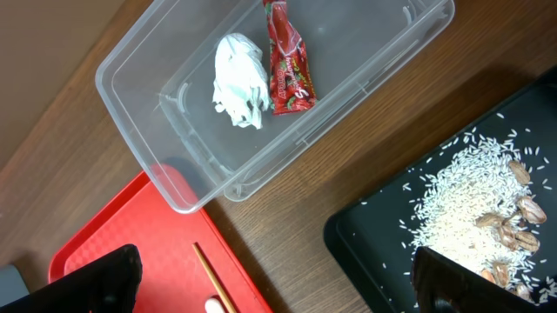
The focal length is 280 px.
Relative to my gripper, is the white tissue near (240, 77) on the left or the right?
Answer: left
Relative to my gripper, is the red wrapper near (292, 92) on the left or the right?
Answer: right
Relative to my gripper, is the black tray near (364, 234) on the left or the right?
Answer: right
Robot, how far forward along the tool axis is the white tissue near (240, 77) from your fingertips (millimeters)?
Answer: 255 mm
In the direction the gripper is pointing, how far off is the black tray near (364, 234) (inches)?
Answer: 6.7 in
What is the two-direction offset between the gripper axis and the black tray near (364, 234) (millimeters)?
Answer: right 94 mm, then down 133 mm
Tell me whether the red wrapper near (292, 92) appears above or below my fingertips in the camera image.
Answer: above
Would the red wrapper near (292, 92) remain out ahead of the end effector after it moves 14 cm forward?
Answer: yes
